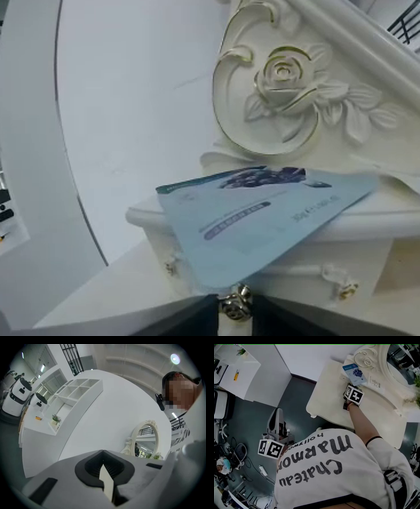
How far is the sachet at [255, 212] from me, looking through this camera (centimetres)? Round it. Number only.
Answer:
7
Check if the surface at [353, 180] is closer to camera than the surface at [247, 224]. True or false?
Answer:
false
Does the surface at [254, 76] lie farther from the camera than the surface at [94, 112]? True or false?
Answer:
false
